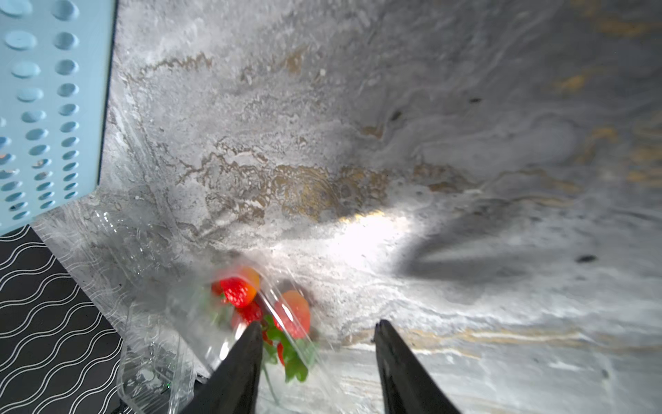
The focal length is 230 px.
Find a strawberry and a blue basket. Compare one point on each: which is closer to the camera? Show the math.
Strawberry: at (293, 301), depth ≈ 15.6 cm
Blue basket: at (56, 48), depth ≈ 11.4 cm
Compare the depths: 11.4 < 15.6
Closer: blue basket
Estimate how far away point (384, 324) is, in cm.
8.9
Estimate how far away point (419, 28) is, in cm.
7.1
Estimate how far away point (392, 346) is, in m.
0.077
